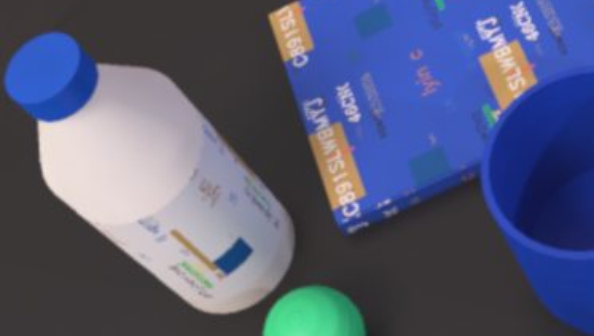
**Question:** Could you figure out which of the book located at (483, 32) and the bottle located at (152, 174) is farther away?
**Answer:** The book.

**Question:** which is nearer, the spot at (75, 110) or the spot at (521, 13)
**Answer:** The spot at (75, 110).

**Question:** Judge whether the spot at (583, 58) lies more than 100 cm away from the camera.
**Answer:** No.

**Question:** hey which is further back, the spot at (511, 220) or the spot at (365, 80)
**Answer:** The spot at (365, 80).

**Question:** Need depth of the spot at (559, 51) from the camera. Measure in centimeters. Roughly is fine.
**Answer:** Approx. 53 cm.

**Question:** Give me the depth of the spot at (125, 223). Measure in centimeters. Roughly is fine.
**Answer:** Approx. 47 cm.

